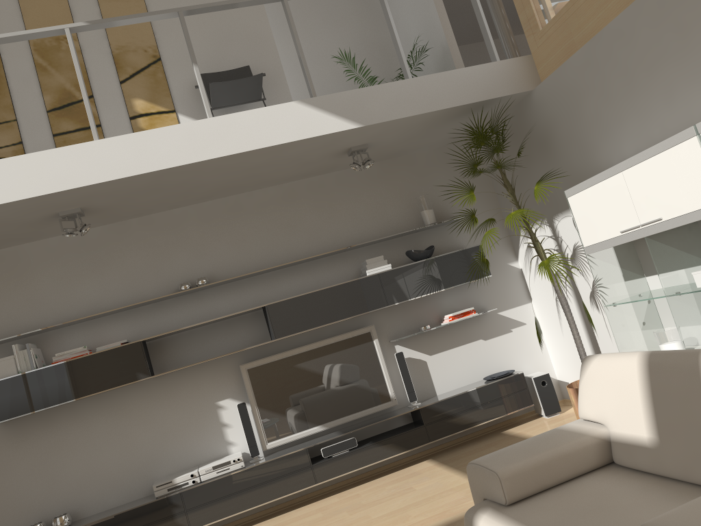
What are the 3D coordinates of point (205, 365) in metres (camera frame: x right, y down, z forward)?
(-1.22, 0.86, 5.12)

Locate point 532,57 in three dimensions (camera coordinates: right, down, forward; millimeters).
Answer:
(1513, -1701, 5036)

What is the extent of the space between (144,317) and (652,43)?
13.9 feet

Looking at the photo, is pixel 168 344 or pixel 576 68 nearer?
pixel 576 68

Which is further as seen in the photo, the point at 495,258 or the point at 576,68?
the point at 495,258

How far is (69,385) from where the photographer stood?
181 inches

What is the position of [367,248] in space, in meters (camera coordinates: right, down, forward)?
(0.16, -0.13, 5.61)

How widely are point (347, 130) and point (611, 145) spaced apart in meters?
1.90

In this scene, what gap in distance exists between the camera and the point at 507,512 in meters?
2.34

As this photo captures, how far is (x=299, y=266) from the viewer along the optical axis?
5438 mm

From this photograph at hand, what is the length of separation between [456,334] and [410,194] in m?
1.39

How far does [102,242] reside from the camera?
5110 mm

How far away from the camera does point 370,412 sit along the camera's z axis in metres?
5.26

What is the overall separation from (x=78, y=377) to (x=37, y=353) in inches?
16.4

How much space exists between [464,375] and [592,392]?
9.95 feet

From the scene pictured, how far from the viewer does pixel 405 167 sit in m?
5.82

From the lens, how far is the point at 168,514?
460 cm

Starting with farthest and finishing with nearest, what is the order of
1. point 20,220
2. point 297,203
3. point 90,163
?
point 297,203
point 20,220
point 90,163

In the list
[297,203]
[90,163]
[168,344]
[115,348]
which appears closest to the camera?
[90,163]

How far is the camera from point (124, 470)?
4.85m

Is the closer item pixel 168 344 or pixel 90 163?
pixel 90 163

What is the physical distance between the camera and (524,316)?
19.1ft

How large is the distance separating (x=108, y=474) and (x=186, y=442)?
2.08 ft
